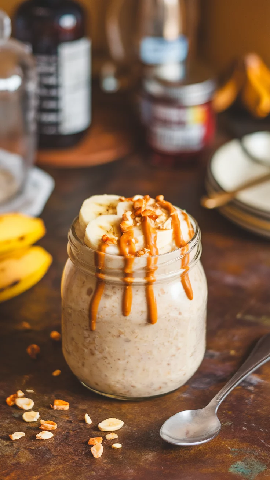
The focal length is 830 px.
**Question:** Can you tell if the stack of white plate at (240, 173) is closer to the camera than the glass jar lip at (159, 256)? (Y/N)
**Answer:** N

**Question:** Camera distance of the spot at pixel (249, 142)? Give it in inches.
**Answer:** I'd estimate 30.1 inches.

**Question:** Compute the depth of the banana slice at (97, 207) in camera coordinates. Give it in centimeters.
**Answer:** I'd say 48.4 centimeters.

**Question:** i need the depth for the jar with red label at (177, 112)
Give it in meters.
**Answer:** The jar with red label at (177, 112) sits about 0.760 meters away.

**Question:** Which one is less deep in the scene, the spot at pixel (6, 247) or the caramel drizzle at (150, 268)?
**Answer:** The caramel drizzle at (150, 268), I think.

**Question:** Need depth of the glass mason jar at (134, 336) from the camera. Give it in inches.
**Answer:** Its depth is about 18.2 inches.

